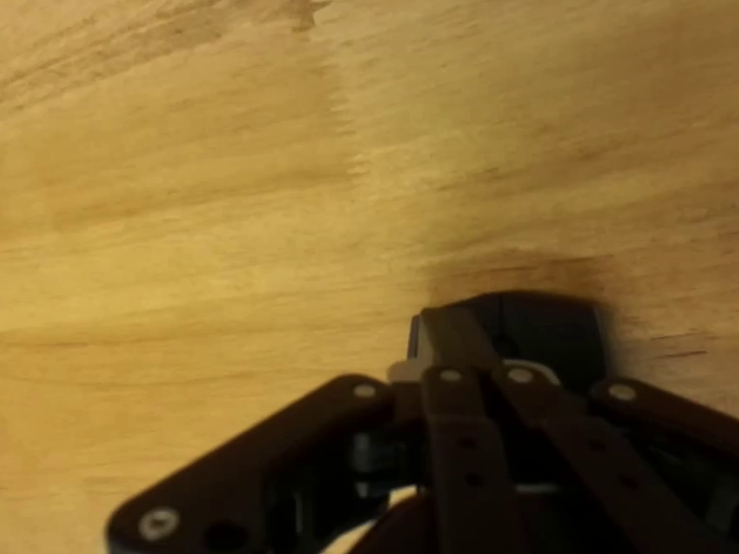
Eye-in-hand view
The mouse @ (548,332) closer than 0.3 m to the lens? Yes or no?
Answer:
Yes
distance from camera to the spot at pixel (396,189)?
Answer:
That's 0.187 m.
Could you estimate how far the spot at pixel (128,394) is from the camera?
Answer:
0.248 m from the camera.
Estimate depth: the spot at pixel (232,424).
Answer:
Its depth is about 0.239 m.
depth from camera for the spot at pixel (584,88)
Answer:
Around 0.164 m.
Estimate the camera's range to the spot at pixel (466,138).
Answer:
Around 0.177 m.
